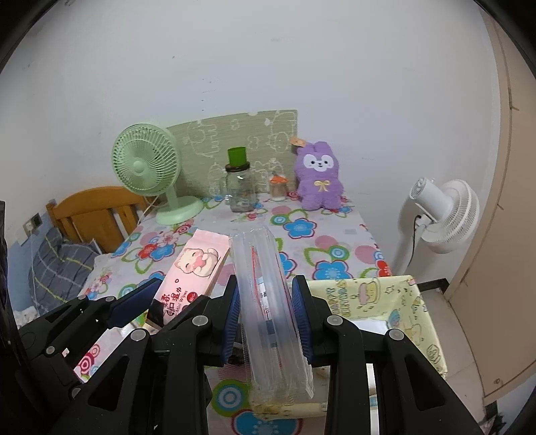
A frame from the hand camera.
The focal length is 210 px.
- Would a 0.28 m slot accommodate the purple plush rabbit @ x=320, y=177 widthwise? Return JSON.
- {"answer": true}
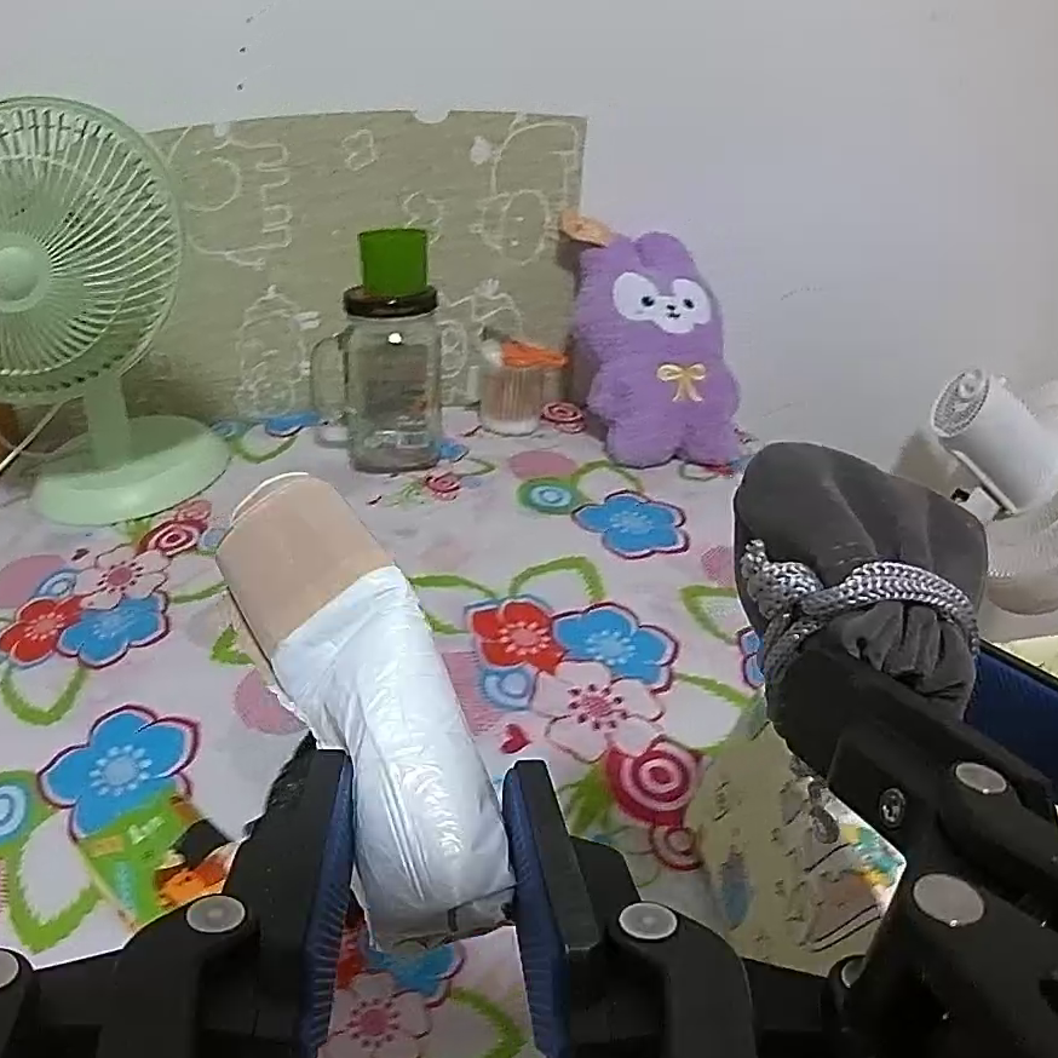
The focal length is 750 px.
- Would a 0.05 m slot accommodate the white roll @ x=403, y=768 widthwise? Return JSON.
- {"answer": true}
